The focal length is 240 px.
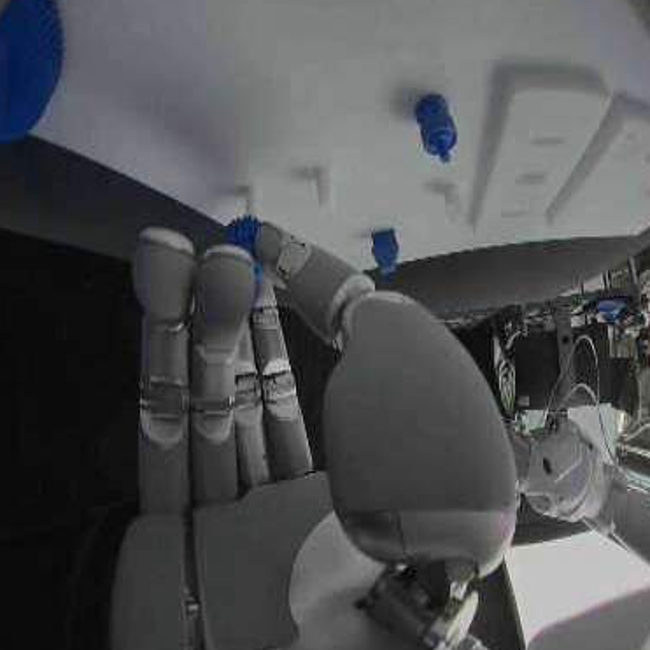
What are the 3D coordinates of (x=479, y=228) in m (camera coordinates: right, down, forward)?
(0.124, -0.063, 0.162)

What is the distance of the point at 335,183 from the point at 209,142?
67mm

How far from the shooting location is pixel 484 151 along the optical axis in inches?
3.61

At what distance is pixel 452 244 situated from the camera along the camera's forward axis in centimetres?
19.6

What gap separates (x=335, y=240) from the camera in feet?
0.613

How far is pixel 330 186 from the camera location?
110 millimetres

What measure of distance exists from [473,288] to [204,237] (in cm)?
39.1

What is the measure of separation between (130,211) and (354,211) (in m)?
0.149

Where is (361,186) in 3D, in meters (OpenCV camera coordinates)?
(0.021, -0.063, 0.125)

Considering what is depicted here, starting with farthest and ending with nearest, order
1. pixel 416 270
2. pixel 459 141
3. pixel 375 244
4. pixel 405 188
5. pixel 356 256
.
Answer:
pixel 416 270, pixel 356 256, pixel 375 244, pixel 405 188, pixel 459 141

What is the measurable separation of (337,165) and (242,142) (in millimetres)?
46

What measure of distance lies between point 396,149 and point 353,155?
0.021 m

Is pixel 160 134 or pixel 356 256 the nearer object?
pixel 160 134

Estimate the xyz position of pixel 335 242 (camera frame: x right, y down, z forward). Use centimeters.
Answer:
(0.9, -5.5, 19.1)

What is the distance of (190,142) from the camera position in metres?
0.081

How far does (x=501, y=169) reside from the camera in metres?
0.093

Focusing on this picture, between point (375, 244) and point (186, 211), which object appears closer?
point (186, 211)

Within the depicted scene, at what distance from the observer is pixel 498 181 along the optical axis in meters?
0.102

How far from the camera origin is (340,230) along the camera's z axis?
17.2cm

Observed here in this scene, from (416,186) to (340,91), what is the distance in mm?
71

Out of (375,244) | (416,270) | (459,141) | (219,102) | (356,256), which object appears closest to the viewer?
(219,102)

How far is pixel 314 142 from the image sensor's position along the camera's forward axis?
0.309ft

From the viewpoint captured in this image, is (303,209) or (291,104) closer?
(291,104)
